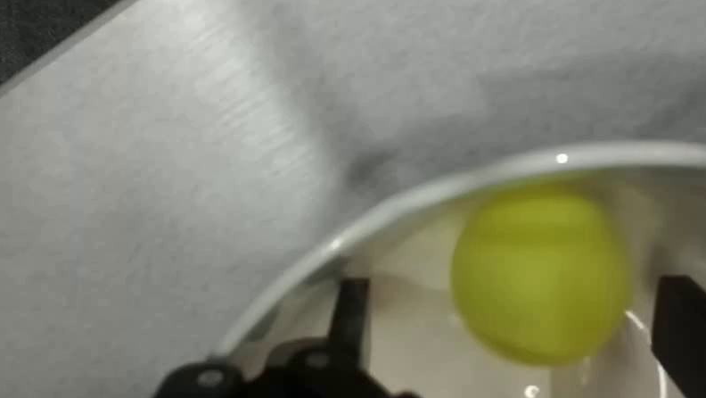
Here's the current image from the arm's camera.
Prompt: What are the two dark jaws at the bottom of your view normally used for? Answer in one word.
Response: Gripping

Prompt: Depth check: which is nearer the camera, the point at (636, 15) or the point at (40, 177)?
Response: The point at (636, 15).

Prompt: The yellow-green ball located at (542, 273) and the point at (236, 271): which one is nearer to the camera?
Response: The yellow-green ball located at (542, 273) is nearer the lens.

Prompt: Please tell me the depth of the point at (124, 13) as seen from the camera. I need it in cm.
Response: Around 18.3 centimetres.

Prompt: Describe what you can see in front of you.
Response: A yellow-green ball sits inside a pale, round, bowl-like container on a grey surface, with your dark gripper reaching in from the bottom and right.

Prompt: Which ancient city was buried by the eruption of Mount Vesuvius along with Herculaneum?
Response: Pompeii

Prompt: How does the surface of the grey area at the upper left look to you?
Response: It is a mostly plain grey with a pale, streaky sheen and some soft shadows.

